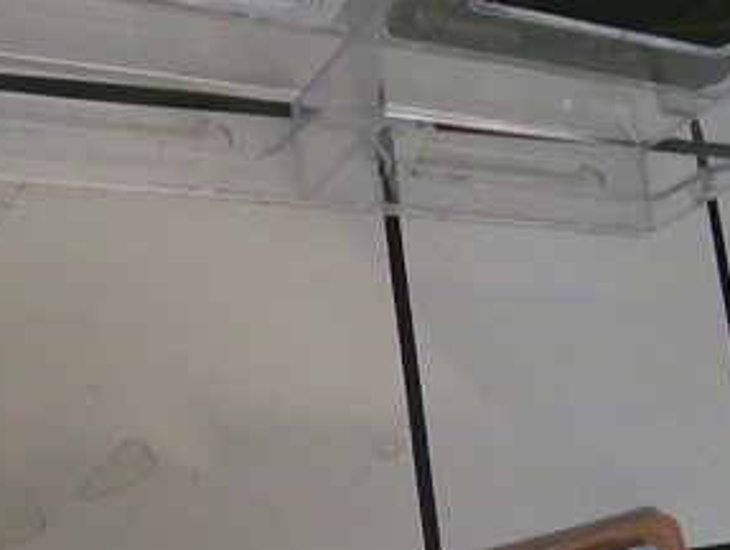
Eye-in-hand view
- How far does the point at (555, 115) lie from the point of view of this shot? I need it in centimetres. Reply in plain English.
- It's 25.0 centimeters away.
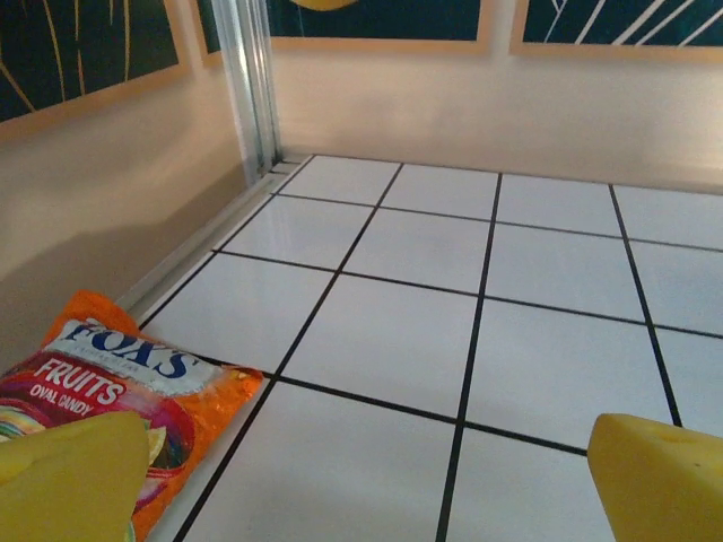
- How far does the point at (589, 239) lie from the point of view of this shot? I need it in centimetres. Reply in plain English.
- It's 34.0 centimeters away.
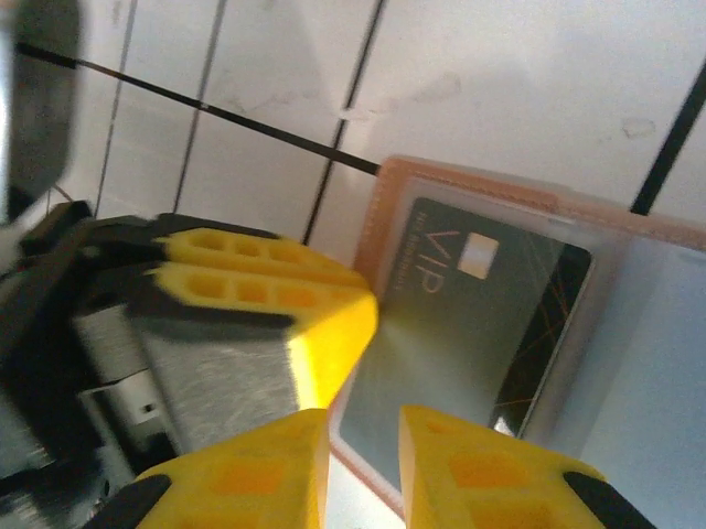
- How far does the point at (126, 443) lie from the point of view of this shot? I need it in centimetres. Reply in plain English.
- It's 11.0 centimeters away.
